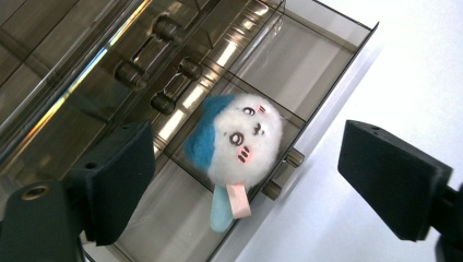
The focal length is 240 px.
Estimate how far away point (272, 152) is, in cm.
13.7
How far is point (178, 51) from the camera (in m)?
0.125
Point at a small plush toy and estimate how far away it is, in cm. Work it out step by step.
Pixel: (232, 143)
Edges: (185, 140), (264, 175)
Size in pixels = √((264 − 185)² + (175 − 140)²) = 86 px
Physical size ≈ 5.1 cm
Depth = focal length × physical size / size in pixels = 240 × 5.1 / 86 = 14.2 cm
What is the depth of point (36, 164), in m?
0.092
